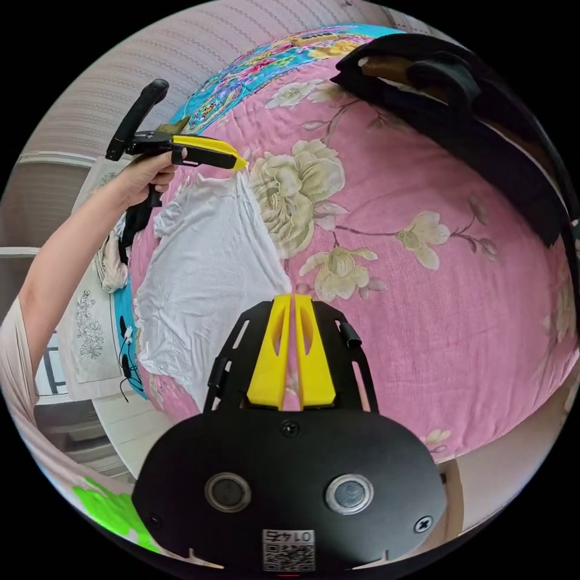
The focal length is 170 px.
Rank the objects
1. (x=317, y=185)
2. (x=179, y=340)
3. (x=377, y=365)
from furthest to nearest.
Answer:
(x=179, y=340), (x=317, y=185), (x=377, y=365)

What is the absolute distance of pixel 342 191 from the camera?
16.9cm

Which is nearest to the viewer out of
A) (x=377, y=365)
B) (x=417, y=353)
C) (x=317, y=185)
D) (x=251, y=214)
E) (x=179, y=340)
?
(x=417, y=353)

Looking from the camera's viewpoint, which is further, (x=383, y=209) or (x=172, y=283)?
(x=172, y=283)

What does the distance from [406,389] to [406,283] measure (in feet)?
0.37

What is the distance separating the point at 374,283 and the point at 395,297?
0.080ft

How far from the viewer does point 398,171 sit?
136 mm

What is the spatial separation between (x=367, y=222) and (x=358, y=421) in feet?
0.57

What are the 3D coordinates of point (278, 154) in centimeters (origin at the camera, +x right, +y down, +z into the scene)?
(-1.6, -22.0, 21.2)

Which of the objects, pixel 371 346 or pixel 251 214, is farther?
pixel 251 214

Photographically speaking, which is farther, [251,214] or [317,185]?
[251,214]

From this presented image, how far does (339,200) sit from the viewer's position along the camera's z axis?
0.17 metres

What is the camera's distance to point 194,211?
12.49 inches

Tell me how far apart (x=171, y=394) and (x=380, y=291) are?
1.916 feet

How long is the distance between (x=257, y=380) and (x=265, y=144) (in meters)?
0.34

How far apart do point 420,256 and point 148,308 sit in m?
0.65

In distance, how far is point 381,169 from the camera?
0.476 ft

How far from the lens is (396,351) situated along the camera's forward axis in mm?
144

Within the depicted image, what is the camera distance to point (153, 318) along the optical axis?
15.91 inches

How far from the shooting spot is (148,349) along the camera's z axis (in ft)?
1.36

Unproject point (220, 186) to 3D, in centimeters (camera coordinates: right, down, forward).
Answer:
(-13.4, -21.2, 27.7)

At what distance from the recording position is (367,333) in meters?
0.16

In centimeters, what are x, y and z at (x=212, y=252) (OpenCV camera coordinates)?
(-14.0, -7.8, 28.8)
